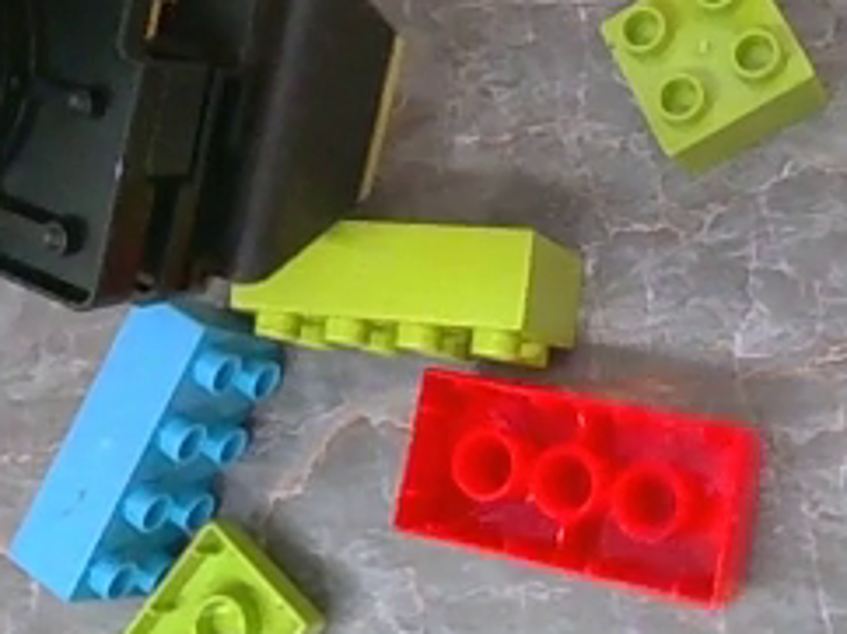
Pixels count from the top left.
<question>In photo terms, if a rope tied to the lime brick seen at [708, 50] is pulled rightwards, does the lime brick seen at [708, 50] move toward the centre or away from the centre?</question>
<answer>away from the centre</answer>
<question>If the arm reached for the image centre instead of the lime brick seen at [708, 50], which way would it need to shift to reach the lime brick seen at [708, 50], right or left?</question>
<answer>right</answer>
<question>The red lego seen at [628, 495] would fall on which page of a book spread, left or right, if the image is printed as-is?</question>
<answer>right</answer>
